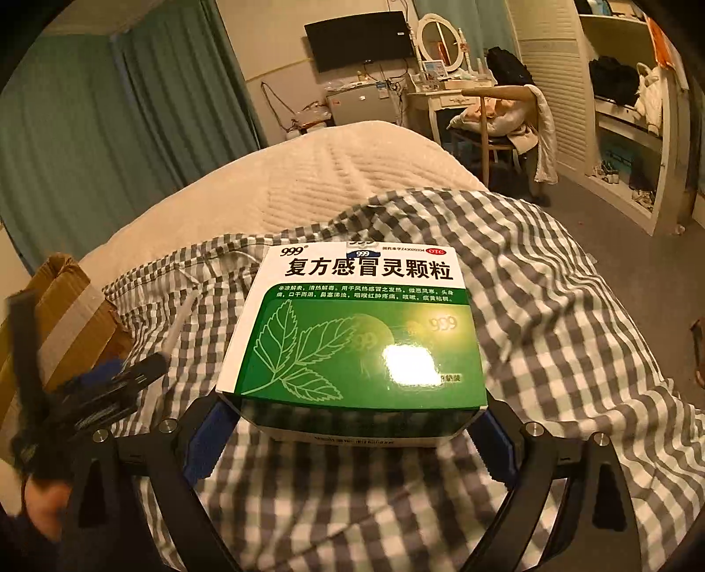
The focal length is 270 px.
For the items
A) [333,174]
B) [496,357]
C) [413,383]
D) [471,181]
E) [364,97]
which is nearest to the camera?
[413,383]

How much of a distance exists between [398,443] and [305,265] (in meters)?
0.091

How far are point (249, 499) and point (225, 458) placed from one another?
0.037m

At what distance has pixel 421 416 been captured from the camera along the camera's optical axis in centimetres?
8.0

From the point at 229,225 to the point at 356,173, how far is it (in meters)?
0.175

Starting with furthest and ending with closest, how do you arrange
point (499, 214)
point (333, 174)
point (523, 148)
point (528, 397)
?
point (523, 148) > point (333, 174) > point (499, 214) > point (528, 397)

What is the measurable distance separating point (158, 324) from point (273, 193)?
0.739 feet

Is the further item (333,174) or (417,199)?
(333,174)

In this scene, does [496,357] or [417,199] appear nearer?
[496,357]

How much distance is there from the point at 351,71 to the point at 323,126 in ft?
1.981

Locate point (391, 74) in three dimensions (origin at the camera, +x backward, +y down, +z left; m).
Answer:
(-1.505, -1.636, -0.288)

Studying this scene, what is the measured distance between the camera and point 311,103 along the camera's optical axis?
1.587m

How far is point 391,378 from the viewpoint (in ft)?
0.273

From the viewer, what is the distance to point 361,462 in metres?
0.126

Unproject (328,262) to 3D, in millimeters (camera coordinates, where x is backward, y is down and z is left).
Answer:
(-118, -14, 11)

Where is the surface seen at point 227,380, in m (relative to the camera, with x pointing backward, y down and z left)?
(-0.083, 0.030, 0.044)

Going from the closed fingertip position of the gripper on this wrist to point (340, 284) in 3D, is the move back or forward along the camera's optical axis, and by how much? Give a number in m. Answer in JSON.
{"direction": "back", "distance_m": 0.020}

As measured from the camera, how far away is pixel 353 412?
0.080 metres

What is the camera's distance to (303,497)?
0.118 meters

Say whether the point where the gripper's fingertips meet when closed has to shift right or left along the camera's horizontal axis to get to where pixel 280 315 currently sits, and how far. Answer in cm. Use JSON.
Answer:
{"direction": "left", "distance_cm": 2.9}

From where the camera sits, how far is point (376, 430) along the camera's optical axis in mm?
94

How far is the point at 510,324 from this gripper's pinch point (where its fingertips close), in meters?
0.098

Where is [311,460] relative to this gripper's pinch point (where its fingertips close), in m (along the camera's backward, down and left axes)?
(-0.005, 0.059, 0.025)

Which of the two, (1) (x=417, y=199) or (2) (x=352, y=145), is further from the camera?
(2) (x=352, y=145)

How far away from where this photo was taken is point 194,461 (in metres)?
0.061

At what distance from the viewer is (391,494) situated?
0.108m

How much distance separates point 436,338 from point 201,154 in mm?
2428
